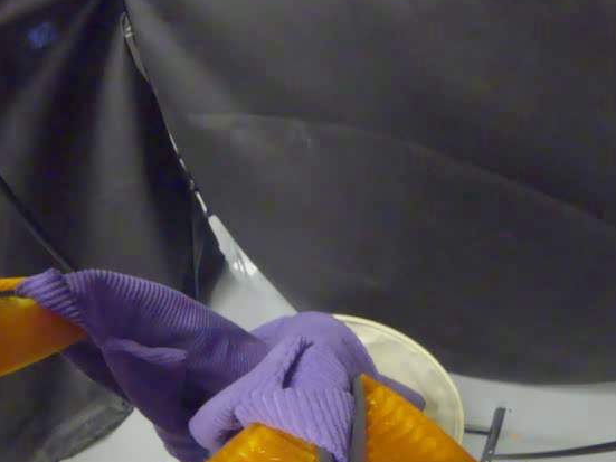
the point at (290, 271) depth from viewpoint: 63.5 cm
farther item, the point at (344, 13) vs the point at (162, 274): the point at (162, 274)
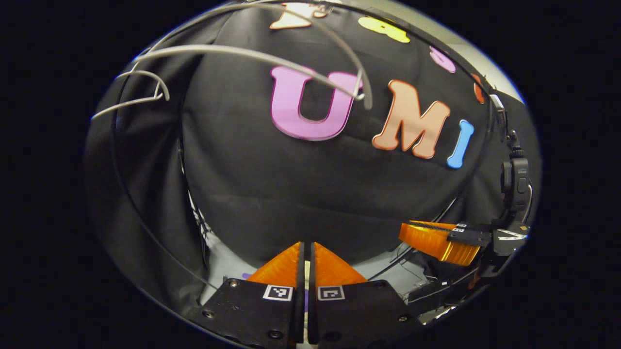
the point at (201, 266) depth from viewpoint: 47.0 cm
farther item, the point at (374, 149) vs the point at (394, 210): the point at (394, 210)
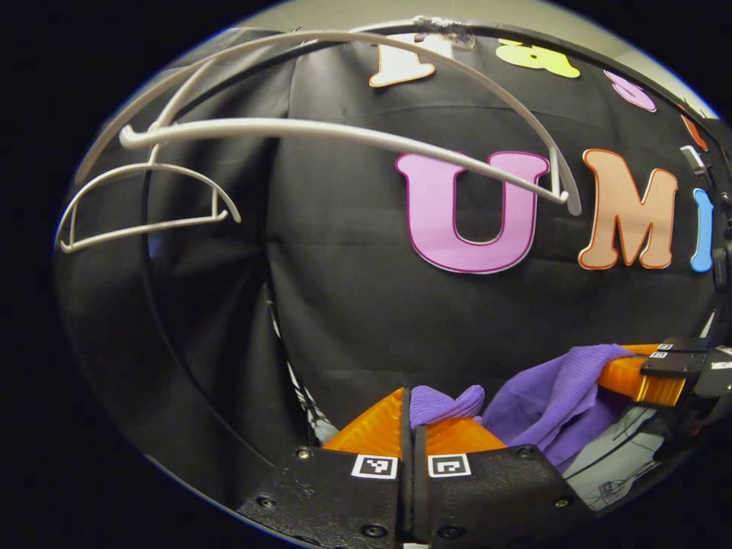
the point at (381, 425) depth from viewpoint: 9.0 cm
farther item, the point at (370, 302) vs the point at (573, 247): the point at (370, 302)
